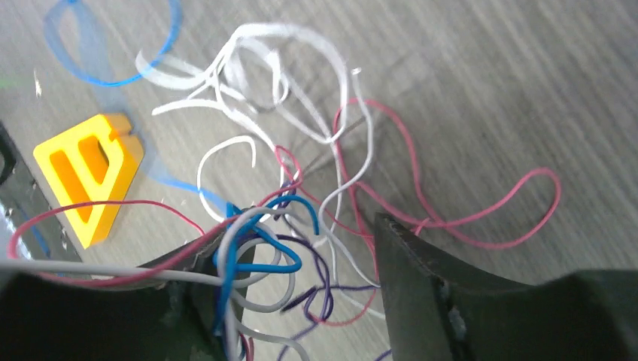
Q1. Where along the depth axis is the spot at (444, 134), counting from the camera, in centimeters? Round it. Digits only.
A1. 13

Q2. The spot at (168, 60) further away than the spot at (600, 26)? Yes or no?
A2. yes

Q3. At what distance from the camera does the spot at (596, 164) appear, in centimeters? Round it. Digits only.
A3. 11

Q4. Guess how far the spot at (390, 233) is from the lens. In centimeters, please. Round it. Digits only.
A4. 11

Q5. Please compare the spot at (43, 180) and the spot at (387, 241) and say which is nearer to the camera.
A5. spot at (387, 241)

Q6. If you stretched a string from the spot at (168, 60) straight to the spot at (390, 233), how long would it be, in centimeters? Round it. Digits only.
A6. 17

